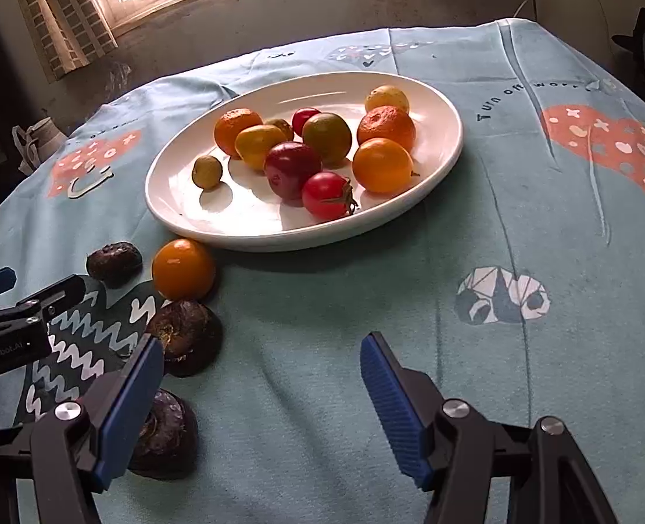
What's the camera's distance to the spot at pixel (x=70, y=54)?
79.8 centimetres
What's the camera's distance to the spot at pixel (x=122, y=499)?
12.5 centimetres
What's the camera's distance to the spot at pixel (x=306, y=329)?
18.0 centimetres
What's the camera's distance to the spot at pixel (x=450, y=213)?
21.1 centimetres
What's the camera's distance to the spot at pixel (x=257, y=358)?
17.3 centimetres
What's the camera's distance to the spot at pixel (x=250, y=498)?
12.5 centimetres
